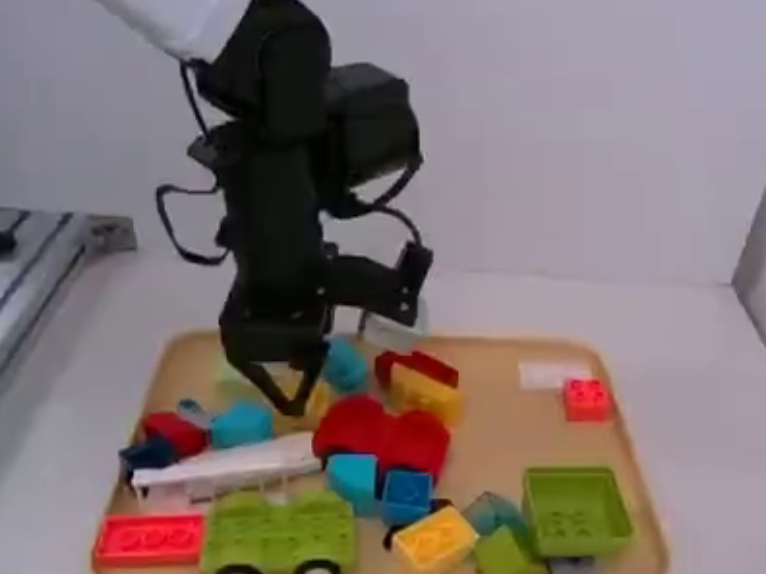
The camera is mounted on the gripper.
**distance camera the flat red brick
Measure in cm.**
48.9

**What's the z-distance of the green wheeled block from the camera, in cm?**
48.4

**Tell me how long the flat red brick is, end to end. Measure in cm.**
6.6

